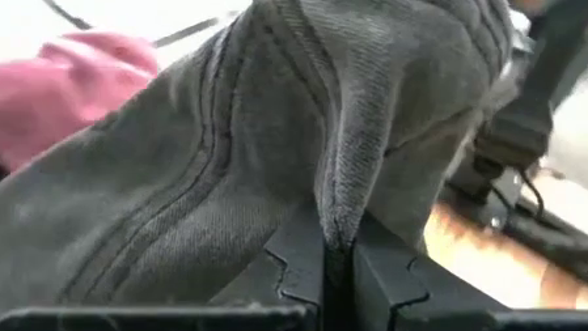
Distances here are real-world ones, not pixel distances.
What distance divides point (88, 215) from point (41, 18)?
275.8cm

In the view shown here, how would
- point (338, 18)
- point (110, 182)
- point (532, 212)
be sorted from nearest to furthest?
1. point (338, 18)
2. point (110, 182)
3. point (532, 212)

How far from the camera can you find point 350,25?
9.9 cm

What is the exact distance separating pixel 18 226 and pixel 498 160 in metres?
0.544

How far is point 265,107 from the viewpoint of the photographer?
11.3cm

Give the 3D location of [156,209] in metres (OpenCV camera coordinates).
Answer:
(-0.038, 0.012, 0.117)

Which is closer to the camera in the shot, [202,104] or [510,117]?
[202,104]

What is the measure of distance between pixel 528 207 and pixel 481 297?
632 millimetres

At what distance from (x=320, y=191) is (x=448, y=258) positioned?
511 mm

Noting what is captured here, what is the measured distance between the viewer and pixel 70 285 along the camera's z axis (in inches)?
4.54

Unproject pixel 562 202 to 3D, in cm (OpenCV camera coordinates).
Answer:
(41.3, 5.6, 65.8)

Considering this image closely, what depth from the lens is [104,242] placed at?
11.6 centimetres

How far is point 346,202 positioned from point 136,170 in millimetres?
70

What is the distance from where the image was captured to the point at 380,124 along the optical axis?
0.094m

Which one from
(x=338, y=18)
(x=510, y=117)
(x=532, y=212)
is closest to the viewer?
(x=338, y=18)

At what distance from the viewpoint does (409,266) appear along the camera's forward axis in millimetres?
70

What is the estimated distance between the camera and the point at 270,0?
10.6cm

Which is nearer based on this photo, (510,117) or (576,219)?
(510,117)

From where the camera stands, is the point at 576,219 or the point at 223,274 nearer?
the point at 223,274

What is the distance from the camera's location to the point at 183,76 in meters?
0.123

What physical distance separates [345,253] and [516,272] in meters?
0.564

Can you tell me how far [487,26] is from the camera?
107mm

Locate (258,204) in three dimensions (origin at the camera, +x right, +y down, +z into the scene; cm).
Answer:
(-1.0, 1.0, 11.5)
